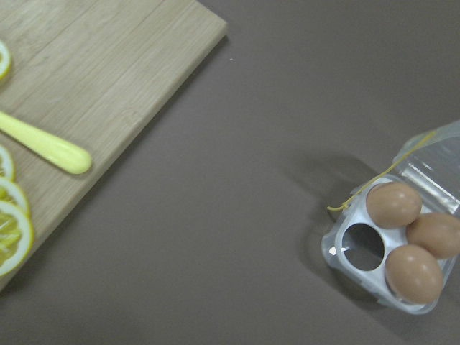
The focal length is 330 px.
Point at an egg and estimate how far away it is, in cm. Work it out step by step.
Location: (414, 277)
Endpoints: (414, 245), (414, 302)
Apparent size = 302 - 245 = 57 px
Actual size ≈ 4.5 cm
Distance = focal length · actual size / apparent size = 330 · 4.5 / 57 = 26.1 cm
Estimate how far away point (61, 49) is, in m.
0.302
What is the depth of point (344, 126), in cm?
35.4
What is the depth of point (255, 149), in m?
0.329
